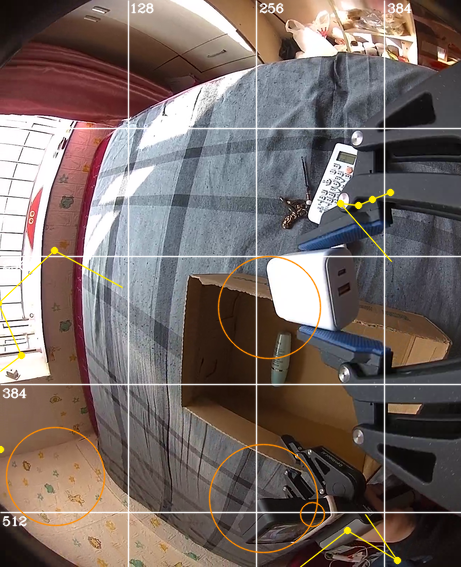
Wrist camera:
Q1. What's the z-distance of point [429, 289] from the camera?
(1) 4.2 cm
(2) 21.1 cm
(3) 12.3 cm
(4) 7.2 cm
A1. 2

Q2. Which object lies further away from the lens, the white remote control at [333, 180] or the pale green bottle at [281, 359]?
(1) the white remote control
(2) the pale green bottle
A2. 2

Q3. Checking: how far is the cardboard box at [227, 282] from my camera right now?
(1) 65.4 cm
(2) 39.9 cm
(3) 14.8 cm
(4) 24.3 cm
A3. 4

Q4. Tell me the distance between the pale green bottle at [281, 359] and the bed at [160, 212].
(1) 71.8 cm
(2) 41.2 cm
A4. 2

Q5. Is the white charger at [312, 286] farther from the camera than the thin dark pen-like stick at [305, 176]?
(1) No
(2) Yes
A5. 1

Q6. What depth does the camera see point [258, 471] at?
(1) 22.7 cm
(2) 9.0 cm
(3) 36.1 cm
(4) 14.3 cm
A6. 3

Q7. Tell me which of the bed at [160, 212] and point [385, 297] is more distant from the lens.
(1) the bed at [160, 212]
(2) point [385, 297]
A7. 1

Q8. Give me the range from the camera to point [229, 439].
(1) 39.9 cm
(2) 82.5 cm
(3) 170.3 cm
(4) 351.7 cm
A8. 1

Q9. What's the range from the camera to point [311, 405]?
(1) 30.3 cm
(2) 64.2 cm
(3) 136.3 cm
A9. 1

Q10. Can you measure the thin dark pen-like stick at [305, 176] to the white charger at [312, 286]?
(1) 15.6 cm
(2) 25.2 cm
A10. 2

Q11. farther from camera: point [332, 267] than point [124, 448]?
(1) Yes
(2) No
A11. 2

